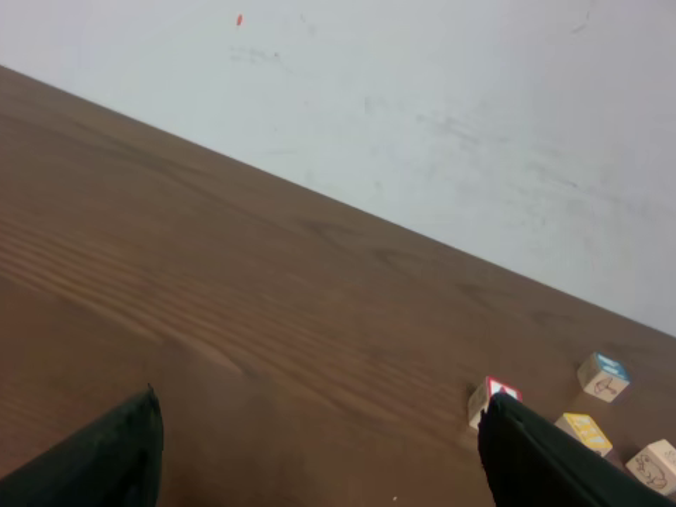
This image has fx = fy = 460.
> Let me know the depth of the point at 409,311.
About 45.9 centimeters from the camera.
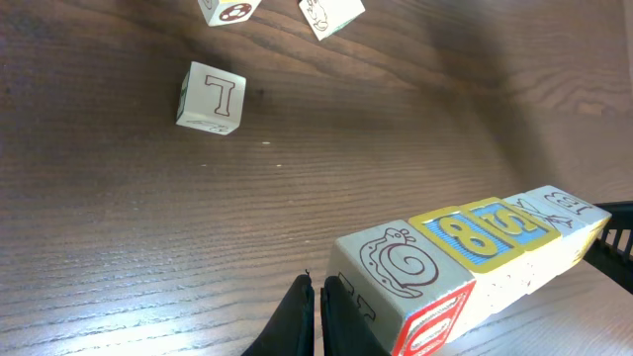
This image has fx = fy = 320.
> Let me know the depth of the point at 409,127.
About 29.5 centimeters from the camera.
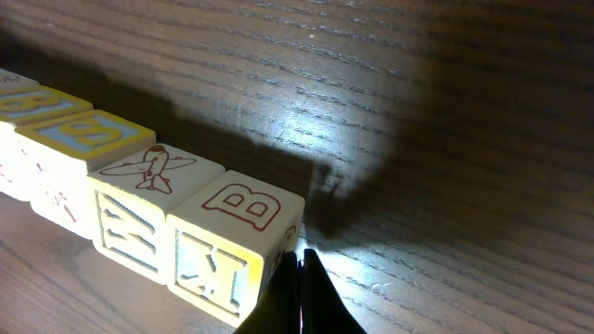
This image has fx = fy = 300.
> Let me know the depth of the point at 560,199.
About 7.2 centimeters from the camera.
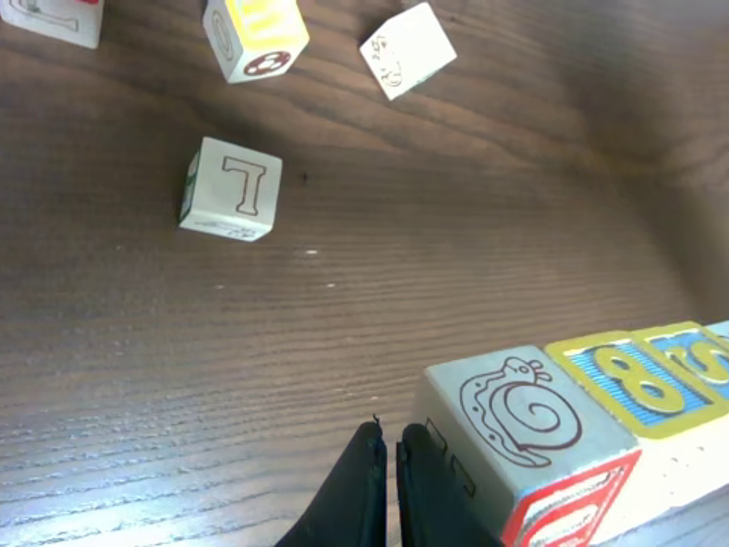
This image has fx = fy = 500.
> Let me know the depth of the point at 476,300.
About 27.3 centimeters from the camera.
